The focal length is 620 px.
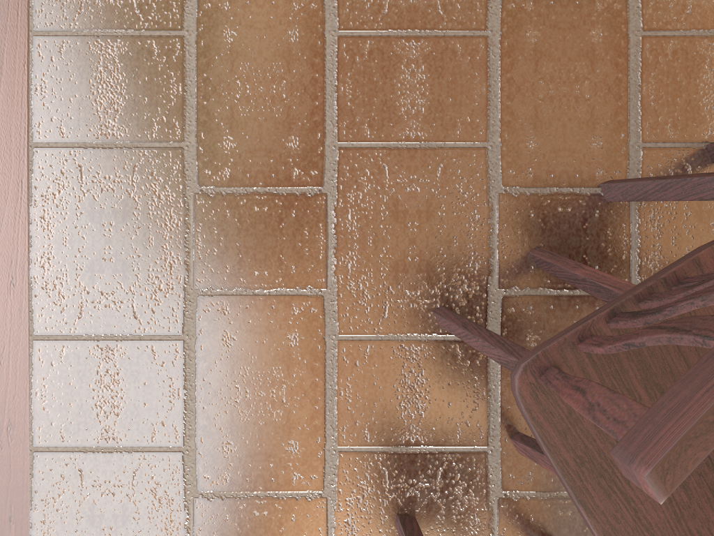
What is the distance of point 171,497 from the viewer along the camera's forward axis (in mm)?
1666

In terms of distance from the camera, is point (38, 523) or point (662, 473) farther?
point (38, 523)

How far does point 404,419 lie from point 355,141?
0.76 m

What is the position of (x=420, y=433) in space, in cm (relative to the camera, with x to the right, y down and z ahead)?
(17, 44, 167)

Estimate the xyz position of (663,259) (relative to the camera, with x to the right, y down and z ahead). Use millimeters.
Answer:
(825, -23, 1666)

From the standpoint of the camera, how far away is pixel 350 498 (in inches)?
65.6

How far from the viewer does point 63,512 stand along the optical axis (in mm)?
1665

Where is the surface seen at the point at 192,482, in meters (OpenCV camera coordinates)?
(-0.44, 0.58, 1.67)

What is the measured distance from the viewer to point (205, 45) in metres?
1.67

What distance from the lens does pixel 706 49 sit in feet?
5.46

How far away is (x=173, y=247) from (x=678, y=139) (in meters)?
1.39

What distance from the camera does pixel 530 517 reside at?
167 cm

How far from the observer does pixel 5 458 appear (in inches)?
65.6

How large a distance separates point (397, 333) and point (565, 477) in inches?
34.5

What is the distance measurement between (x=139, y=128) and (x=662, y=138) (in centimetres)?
141

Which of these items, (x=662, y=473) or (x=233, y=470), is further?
(x=233, y=470)

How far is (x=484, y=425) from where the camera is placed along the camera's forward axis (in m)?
1.67

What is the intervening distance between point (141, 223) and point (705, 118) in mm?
1545

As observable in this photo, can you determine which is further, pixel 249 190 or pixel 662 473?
pixel 249 190

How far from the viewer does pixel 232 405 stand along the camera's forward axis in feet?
5.46

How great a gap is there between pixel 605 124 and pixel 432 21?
0.54m
